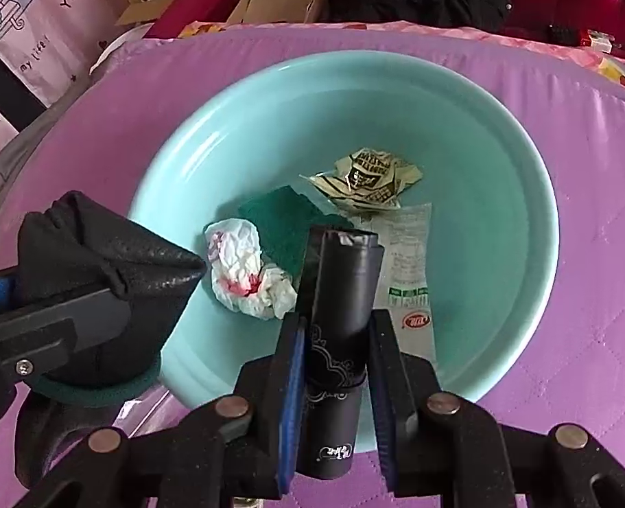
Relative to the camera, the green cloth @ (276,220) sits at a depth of 32.4 cm.
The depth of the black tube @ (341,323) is 11.1 cm.
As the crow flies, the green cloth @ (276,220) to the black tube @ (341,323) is 22.0 cm.
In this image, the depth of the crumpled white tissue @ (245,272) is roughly 29.3 cm.
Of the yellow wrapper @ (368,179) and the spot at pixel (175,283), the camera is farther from the yellow wrapper @ (368,179).
